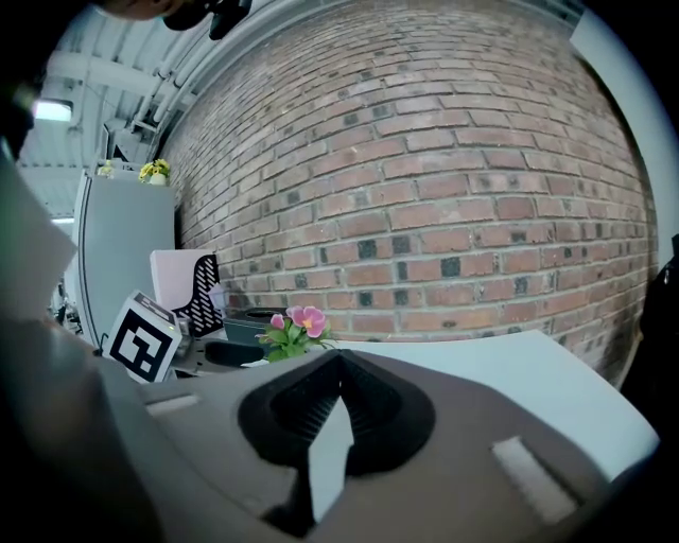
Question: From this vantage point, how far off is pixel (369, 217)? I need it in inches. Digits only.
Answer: 13.9

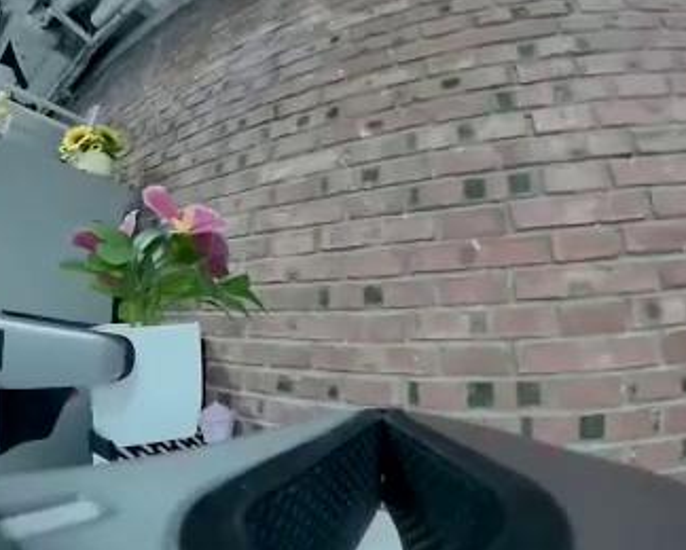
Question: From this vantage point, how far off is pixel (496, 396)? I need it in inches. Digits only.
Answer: 18.3

